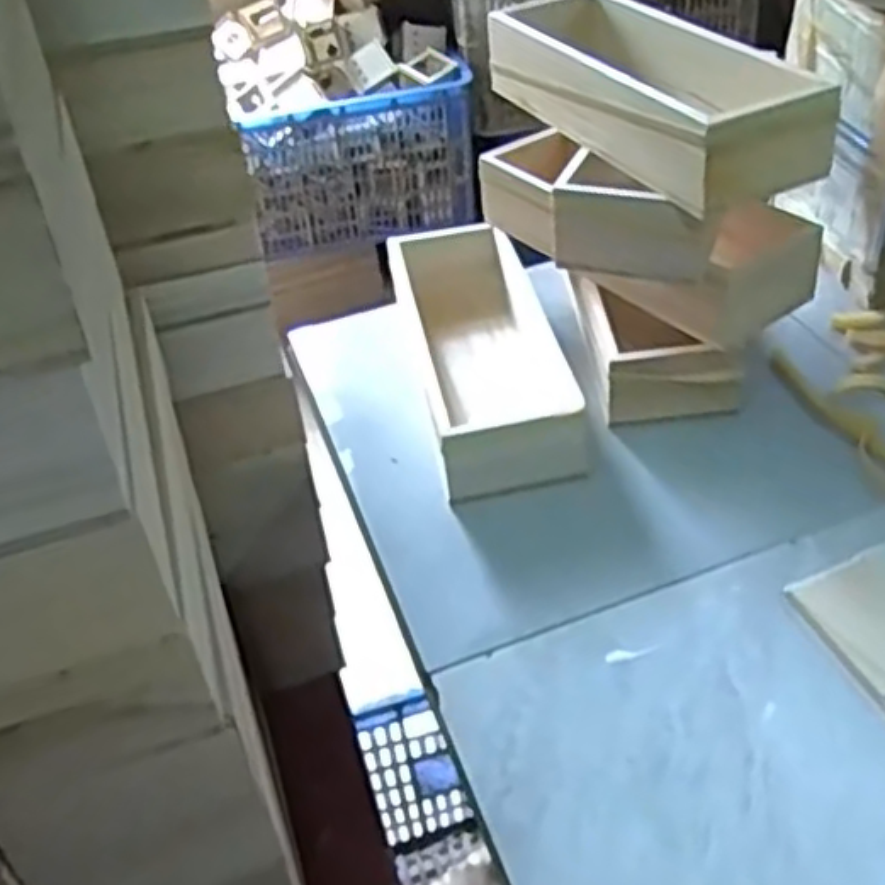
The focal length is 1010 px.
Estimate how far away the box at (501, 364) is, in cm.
80.2
